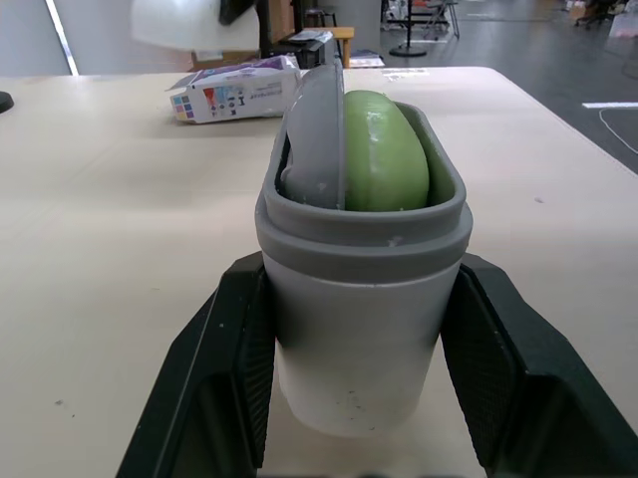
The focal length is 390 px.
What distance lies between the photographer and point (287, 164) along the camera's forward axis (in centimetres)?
7.9

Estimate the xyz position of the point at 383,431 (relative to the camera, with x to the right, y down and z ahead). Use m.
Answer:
(0.016, 0.048, 0.096)

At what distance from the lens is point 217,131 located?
0.35 meters

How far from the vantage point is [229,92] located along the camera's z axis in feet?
1.15

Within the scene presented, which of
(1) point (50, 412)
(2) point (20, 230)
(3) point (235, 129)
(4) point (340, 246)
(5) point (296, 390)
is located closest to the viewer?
(4) point (340, 246)

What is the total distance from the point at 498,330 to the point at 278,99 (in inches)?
12.94

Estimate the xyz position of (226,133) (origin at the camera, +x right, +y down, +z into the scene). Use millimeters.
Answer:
(-83, -93, 348)

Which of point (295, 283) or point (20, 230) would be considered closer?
point (295, 283)

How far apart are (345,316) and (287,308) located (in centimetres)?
1.4

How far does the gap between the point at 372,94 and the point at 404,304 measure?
0.05 m

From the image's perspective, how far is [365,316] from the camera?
0.07 m

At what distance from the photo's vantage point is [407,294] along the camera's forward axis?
0.07 meters

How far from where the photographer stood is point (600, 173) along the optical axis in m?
0.28

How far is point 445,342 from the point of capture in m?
0.09

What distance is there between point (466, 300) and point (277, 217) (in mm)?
41

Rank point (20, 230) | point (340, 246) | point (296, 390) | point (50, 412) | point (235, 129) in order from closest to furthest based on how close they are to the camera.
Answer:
point (340, 246)
point (296, 390)
point (50, 412)
point (20, 230)
point (235, 129)

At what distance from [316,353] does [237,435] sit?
2.1 centimetres

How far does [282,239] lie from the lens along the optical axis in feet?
0.23

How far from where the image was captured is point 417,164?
7.8cm

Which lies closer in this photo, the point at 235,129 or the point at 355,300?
the point at 355,300

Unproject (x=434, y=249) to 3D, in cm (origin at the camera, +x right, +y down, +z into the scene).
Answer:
(1.9, 0.2, 6.7)

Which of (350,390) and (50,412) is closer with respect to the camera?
(350,390)
